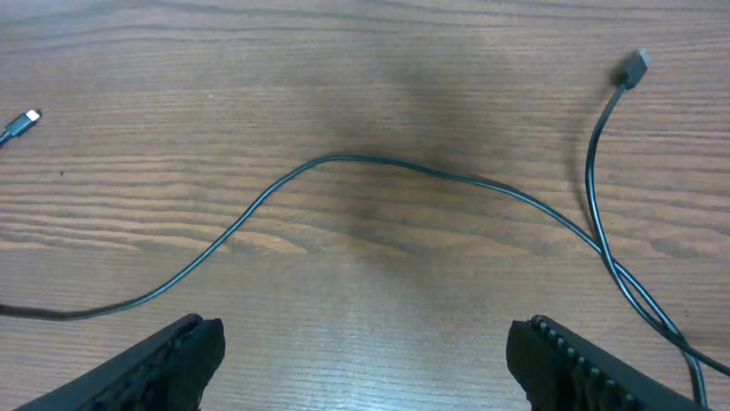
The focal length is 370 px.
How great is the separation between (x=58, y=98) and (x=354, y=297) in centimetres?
33.3

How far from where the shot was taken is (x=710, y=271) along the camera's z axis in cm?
24.2

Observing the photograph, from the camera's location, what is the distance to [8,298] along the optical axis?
0.963 ft

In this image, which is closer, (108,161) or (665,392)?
(665,392)

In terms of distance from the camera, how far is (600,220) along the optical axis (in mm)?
258

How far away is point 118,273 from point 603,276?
358 mm

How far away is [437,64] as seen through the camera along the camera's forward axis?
0.306 metres

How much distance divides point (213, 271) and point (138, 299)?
0.203ft

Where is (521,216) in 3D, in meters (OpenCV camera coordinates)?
(0.111, 0.008, 0.266)

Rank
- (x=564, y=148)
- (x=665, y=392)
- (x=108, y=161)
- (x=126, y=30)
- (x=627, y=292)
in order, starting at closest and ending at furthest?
(x=665, y=392)
(x=627, y=292)
(x=564, y=148)
(x=108, y=161)
(x=126, y=30)

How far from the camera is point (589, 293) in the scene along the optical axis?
247 mm

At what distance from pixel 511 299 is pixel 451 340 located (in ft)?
0.163

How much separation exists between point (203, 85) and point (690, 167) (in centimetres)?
38.9

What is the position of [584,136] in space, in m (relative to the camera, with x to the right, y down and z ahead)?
(0.162, -0.052, 0.276)

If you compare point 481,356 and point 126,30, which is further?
point 126,30

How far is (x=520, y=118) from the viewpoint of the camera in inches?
11.24

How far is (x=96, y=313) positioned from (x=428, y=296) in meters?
0.252

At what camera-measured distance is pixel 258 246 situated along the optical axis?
11.09 inches

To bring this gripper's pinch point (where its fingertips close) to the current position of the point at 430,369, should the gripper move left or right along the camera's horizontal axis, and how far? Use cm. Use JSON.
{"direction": "right", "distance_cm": 4.3}

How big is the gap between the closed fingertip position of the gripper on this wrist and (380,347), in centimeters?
17.0

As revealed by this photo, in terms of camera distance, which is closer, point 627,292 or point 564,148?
point 627,292

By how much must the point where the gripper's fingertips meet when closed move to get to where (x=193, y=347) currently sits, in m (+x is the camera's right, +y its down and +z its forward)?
(-0.041, 0.000, -0.007)

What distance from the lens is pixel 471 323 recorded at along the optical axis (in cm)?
25.0

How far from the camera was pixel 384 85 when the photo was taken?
307 millimetres

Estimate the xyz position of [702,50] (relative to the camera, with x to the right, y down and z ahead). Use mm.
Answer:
(257, -119, 283)

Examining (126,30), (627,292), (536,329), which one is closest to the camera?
(536,329)

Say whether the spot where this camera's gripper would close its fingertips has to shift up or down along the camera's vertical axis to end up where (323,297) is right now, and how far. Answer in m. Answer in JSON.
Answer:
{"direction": "down", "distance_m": 0.032}
